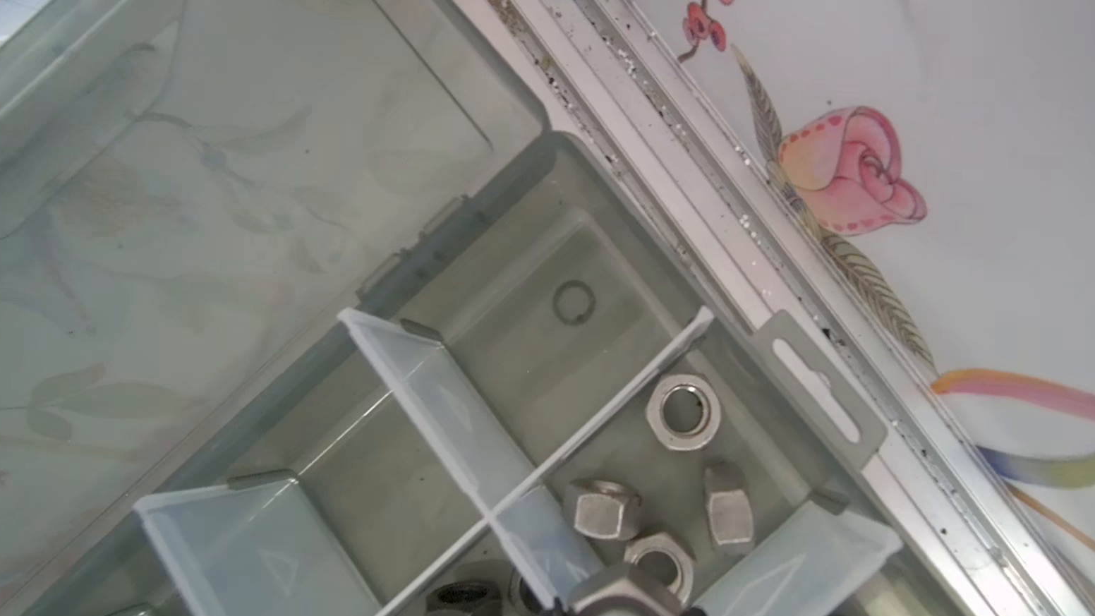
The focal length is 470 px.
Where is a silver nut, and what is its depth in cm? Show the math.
Location: (602, 508)
Edge pixels: (564, 504), (638, 515)
Size in pixels = √((638 − 564)² + (515 − 504)²) = 75 px
Actual size ≈ 2.4 cm
Depth = focal length × actual size ÷ size in pixels = 470 × 2.4 ÷ 75 = 15.0 cm
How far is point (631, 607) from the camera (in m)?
0.088
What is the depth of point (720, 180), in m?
0.231
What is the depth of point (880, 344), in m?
0.217
